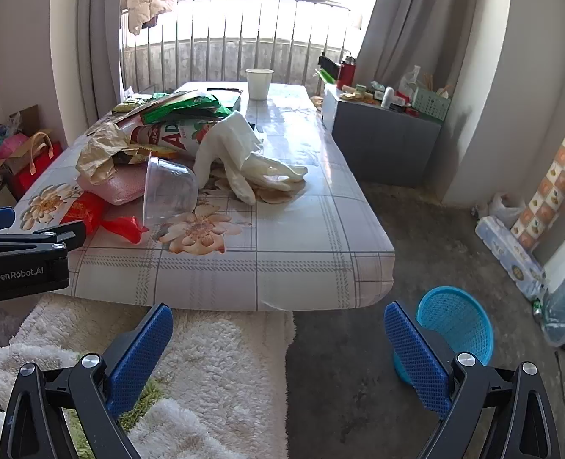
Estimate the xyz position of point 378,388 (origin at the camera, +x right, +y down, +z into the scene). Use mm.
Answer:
(264, 435, 583)

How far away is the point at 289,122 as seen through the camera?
543 millimetres

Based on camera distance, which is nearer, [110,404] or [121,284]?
[110,404]

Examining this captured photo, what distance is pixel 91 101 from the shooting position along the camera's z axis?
3.544ft

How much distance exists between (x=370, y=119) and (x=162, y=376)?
119.3cm

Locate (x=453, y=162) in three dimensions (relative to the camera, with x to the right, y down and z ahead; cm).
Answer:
(91.5, -36.1, 114.0)

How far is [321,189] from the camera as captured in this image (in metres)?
0.356

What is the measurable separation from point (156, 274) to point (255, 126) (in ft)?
1.244

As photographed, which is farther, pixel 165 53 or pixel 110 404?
pixel 165 53

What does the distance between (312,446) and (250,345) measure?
494 mm

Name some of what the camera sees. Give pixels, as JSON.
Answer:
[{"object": "blue plastic mesh basket", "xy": [458, 328]}]

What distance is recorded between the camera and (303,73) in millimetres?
2087

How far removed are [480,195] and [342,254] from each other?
146.1cm

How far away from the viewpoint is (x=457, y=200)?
1248mm

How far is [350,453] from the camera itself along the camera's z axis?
450 mm

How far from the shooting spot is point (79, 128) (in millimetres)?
1067

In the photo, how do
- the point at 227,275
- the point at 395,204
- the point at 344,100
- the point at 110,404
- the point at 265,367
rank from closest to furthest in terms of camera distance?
the point at 110,404 < the point at 265,367 < the point at 227,275 < the point at 344,100 < the point at 395,204

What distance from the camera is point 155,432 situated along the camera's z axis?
136mm
